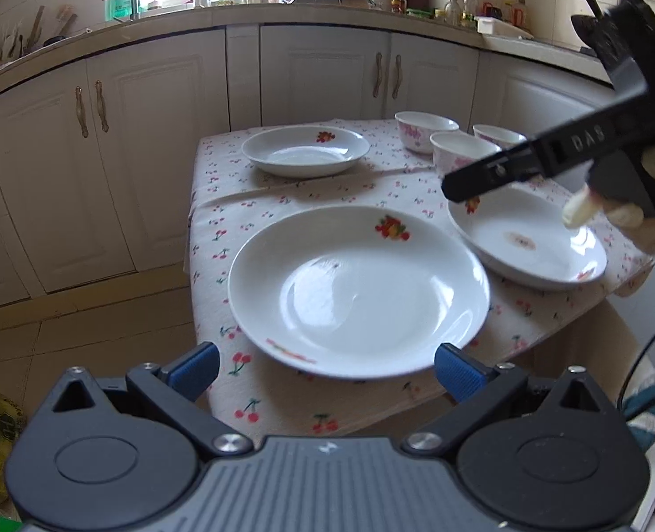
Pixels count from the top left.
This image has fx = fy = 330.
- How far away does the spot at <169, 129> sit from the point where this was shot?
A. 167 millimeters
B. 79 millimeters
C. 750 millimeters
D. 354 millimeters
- C. 750 millimeters
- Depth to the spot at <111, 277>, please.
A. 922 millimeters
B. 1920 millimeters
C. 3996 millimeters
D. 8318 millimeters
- A. 922 millimeters
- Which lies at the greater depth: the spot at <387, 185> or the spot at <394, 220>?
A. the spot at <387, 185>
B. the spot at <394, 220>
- A. the spot at <387, 185>
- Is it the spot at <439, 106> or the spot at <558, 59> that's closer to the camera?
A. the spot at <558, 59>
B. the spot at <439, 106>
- A. the spot at <558, 59>
